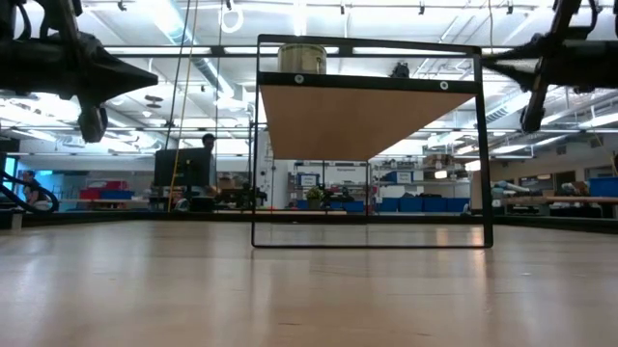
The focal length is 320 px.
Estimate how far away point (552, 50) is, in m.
0.394
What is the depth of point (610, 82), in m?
0.380
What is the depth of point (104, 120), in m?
0.461
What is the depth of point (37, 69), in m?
0.354
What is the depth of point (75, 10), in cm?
36.8
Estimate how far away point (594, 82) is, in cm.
38.7
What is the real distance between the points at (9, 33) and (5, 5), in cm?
3.1
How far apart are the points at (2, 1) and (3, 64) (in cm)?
8.1
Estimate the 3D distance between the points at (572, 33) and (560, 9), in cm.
8.6
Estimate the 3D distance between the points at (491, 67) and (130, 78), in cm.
48.0
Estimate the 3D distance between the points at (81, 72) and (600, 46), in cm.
62.8
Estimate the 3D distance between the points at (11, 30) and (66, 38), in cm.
9.2
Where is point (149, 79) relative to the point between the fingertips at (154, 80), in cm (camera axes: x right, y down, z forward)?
-0.3, 0.2, -0.9
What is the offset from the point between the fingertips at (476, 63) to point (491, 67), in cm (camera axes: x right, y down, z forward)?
1.2, 1.3, -1.7
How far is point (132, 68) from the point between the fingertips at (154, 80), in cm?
2.8
